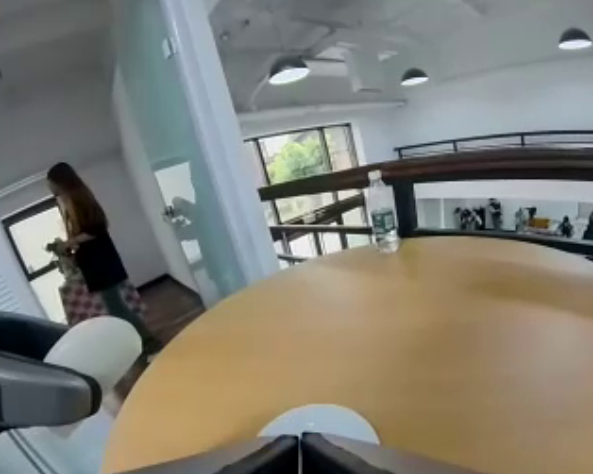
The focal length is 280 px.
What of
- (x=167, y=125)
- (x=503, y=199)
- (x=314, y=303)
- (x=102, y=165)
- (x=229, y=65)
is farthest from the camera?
(x=503, y=199)

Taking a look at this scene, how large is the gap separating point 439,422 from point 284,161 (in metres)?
5.389

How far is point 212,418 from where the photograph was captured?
34.5 cm

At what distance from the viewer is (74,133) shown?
3132 millimetres

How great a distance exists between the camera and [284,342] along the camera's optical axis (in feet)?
1.596

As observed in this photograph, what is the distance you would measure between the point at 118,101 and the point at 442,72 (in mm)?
5977

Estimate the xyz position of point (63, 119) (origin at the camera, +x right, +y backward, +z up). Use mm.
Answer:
(-2931, -3029, 1605)

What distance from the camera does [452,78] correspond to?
17.476ft

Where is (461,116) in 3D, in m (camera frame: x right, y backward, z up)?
(3.444, -5.482, 2.680)

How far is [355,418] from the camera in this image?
0.282 meters

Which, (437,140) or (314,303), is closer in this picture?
(314,303)

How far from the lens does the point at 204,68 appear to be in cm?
120.3

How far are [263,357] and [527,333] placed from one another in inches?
16.77

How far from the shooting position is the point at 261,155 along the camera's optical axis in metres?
5.096

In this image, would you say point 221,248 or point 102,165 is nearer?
point 221,248

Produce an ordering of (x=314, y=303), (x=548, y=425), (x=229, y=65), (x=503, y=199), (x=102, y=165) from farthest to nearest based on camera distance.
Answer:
1. (x=503, y=199)
2. (x=229, y=65)
3. (x=102, y=165)
4. (x=314, y=303)
5. (x=548, y=425)

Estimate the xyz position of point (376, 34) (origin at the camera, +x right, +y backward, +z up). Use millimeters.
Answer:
(1419, -4755, 3768)

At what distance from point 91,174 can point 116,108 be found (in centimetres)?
93.2

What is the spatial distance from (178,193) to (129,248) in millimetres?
2555

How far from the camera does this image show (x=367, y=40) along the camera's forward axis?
4.009 metres

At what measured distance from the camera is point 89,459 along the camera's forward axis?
826 mm

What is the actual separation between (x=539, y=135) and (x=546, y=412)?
6.309 metres

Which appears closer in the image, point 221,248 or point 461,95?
point 221,248
